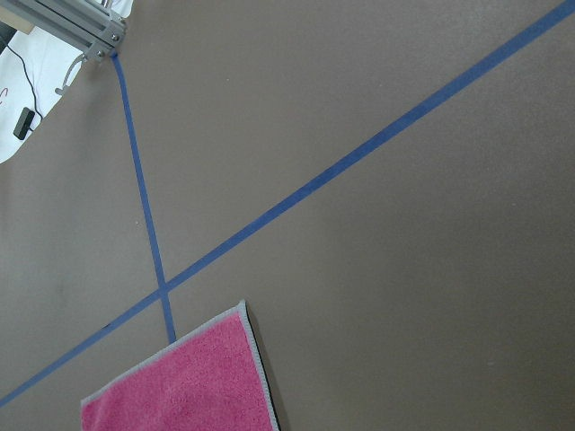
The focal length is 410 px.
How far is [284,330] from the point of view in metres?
0.316

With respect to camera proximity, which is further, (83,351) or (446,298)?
(83,351)

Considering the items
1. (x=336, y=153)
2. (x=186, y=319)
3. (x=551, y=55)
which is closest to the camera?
(x=551, y=55)

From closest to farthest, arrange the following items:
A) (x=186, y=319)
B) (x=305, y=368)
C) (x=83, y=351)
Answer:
(x=305, y=368)
(x=186, y=319)
(x=83, y=351)

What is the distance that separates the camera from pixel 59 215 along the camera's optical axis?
566 millimetres

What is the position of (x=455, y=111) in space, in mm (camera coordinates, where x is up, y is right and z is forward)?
(68, 112, 277)

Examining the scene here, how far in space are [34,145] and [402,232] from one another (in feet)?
2.083

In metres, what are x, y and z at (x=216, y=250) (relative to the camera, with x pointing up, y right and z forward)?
(-0.034, -0.064, 0.377)

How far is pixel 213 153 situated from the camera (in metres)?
0.410

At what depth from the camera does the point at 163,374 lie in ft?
1.238

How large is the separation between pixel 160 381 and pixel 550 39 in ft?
1.310

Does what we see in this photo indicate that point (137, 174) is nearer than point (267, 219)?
No

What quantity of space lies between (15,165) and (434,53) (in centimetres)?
69.3

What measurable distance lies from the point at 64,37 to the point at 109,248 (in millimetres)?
291

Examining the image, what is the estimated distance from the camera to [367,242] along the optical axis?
29.3 cm

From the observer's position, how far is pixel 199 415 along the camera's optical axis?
34.2cm

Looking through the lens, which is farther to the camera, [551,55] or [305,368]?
[305,368]

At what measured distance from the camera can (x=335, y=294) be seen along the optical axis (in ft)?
0.977

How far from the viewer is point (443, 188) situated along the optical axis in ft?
0.886

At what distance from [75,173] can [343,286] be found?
0.439m

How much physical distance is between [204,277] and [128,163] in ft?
0.664

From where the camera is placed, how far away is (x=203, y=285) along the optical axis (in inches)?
14.84

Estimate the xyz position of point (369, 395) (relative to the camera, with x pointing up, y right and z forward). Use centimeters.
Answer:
(-11.7, 5.3, 26.8)
